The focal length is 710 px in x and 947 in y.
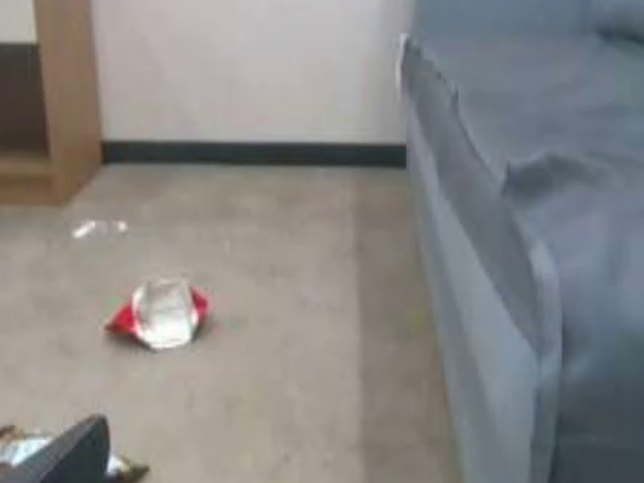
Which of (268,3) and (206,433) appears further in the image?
(268,3)

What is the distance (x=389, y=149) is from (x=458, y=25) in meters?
0.355

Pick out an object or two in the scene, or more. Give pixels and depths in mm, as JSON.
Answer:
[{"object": "red-white wrapper", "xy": [159, 313], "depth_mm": 1101}]

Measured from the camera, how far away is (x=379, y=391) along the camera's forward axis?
0.988m

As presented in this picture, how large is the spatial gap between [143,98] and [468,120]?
1.349 m

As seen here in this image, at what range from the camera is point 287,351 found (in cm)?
108.6

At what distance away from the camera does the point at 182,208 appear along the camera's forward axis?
1.650 meters

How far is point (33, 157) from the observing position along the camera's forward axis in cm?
172.4

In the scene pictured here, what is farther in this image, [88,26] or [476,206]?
[88,26]

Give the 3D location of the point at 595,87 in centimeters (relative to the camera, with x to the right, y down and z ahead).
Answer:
(35.6, -14.9, 93.1)

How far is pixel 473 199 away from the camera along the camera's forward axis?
2.119 ft

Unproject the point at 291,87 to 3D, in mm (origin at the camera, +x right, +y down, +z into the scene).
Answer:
(-79, -300, 1915)

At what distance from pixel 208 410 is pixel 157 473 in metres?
0.129

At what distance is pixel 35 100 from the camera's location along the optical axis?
1.896 metres

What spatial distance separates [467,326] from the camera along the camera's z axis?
1.992ft

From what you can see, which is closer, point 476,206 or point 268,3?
point 476,206

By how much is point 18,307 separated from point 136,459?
18.68 inches

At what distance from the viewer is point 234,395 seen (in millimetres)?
974
